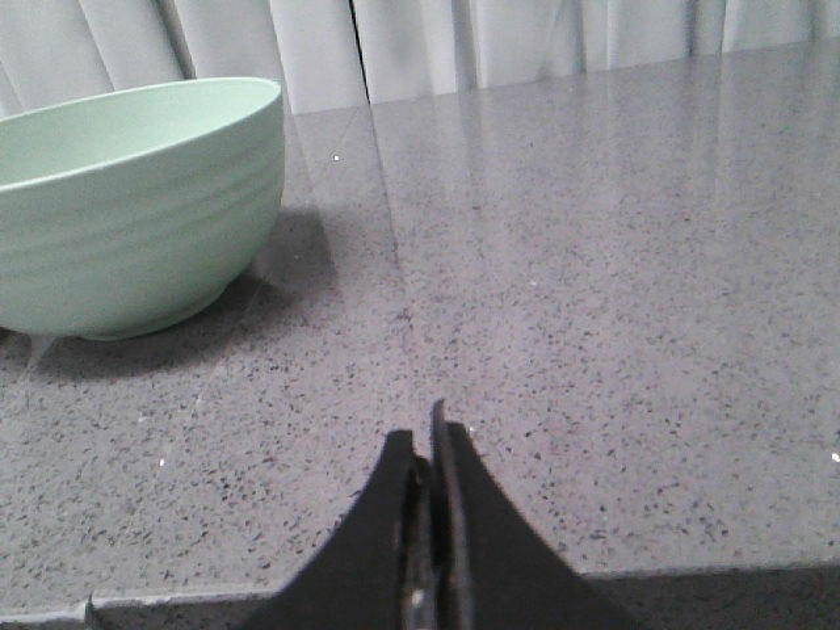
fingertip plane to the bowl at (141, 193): 15.5 cm
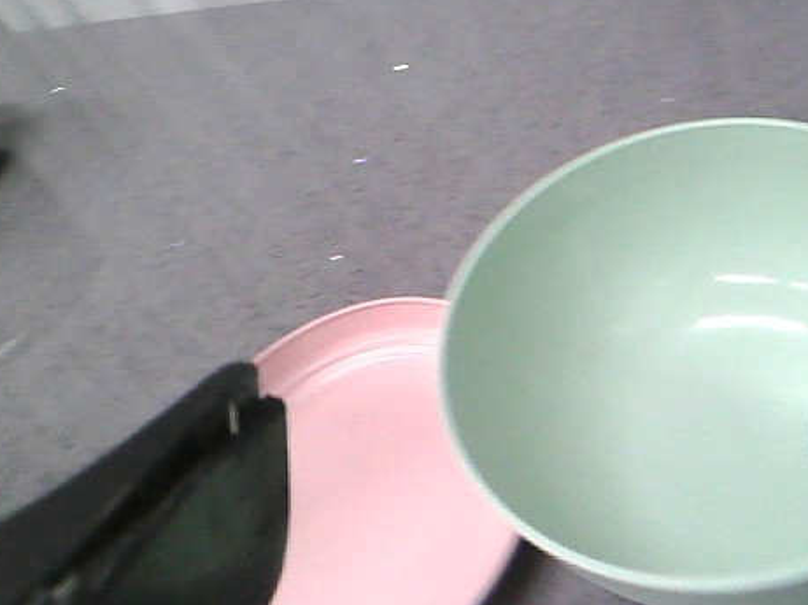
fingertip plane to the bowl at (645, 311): 26.0 cm
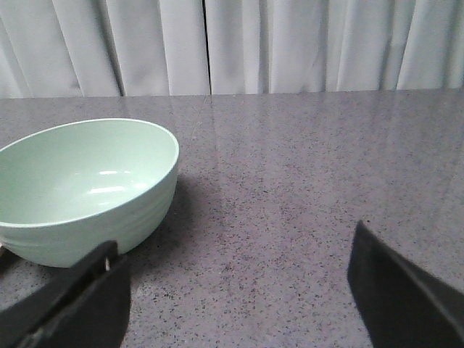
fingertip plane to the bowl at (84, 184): 30.9 cm
